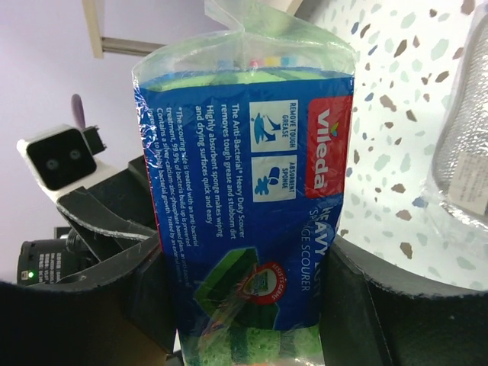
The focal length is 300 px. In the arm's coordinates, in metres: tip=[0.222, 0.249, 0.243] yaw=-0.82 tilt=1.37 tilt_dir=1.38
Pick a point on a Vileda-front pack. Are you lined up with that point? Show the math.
Vileda-front pack: at (245, 106)
Going straight down, the gripper lands: right of the picture
Offset right in the picture ≈ 0.067 m (measured in the arm's xy plane; from this camera angle, the point appears left of the landing spot)
Offset up in the picture ≈ 0.037 m
Picture right, in the arm's axes = (cos(yaw), sin(yaw)) = (cos(-0.82), sin(-0.82)) = (0.682, -0.731)
Picture up, in the arm's axes = (-sin(yaw), cos(yaw)) = (0.731, 0.682)
Move = offset right * picture right + offset up * picture up = 0.067 * (0.682, -0.731) + 0.037 * (0.731, 0.682) = (0.073, -0.024) m
Target = tip + move = (0.222, 0.249) + (0.073, -0.024) = (0.295, 0.225) m
Distance to move = sqrt(0.073^2 + (-0.024)^2) = 0.077 m
Lined up (within 0.02 m)? 0.077 >= 0.02, so no
